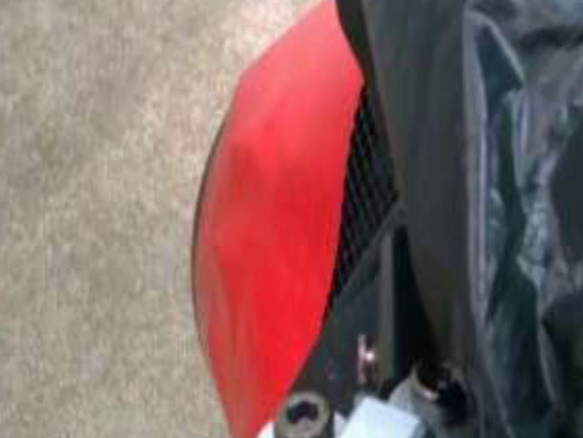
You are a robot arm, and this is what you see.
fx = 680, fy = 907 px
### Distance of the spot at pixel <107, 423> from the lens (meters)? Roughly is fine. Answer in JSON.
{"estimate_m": 0.49}

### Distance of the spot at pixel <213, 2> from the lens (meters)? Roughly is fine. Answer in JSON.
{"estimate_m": 0.71}

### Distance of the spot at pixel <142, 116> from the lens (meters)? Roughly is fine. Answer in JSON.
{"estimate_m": 0.61}

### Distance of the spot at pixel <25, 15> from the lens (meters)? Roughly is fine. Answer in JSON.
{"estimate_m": 0.60}

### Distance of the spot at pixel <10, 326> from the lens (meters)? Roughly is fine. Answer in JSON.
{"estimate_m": 0.49}

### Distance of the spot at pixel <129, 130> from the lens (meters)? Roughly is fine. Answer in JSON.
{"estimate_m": 0.60}

